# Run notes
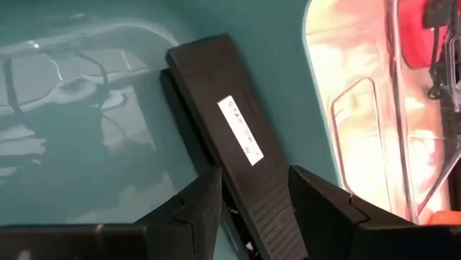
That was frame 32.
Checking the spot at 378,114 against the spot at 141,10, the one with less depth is the spot at 141,10.
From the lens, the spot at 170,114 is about 5.7 in away.
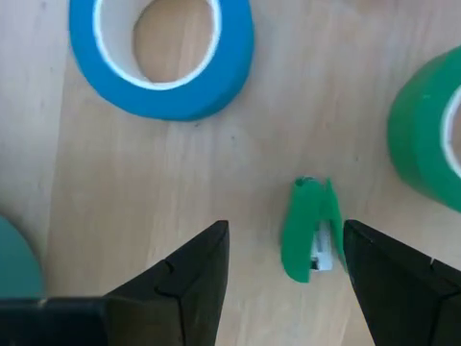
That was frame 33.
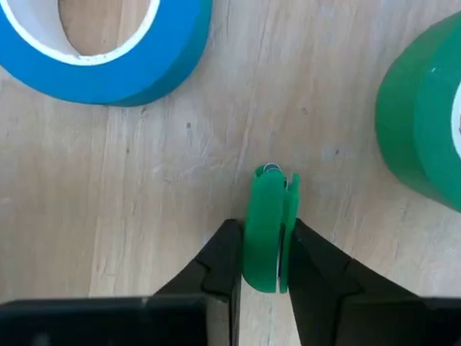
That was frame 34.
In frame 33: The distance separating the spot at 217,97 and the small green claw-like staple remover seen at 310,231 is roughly 2.3 in.
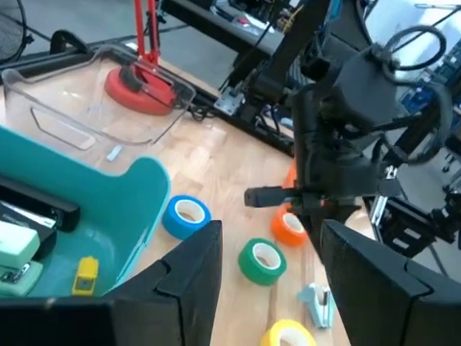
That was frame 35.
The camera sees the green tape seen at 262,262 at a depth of 16.1 in.
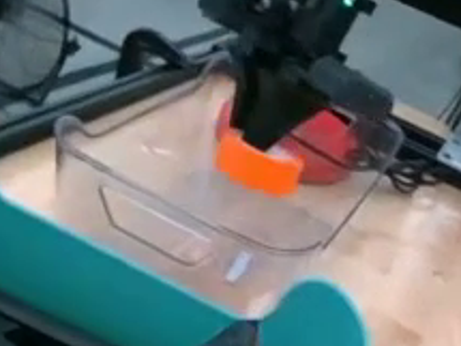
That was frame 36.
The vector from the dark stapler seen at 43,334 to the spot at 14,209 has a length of 2.7 in.
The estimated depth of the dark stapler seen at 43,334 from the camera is 14.2 in.
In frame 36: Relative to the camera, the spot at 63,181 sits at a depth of 16.3 in.
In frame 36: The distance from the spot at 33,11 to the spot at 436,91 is 75.5 in.
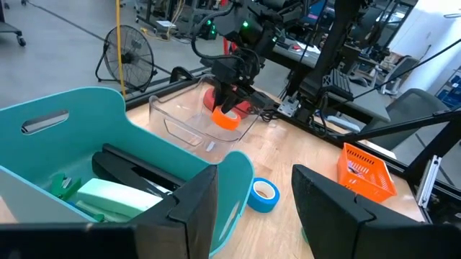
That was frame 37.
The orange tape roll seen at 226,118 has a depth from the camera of 19.7 in.
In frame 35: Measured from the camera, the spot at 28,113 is 13.3 in away.
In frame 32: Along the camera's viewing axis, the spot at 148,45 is 5.3 in out.
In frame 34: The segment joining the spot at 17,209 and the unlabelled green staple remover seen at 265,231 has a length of 3.4 in.
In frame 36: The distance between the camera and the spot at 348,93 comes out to 17.0 in.
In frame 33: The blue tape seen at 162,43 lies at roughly 5.1 in from the camera.
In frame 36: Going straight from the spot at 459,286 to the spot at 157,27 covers 120.2 in.
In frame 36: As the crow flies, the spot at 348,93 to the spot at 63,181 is 7.0 in.
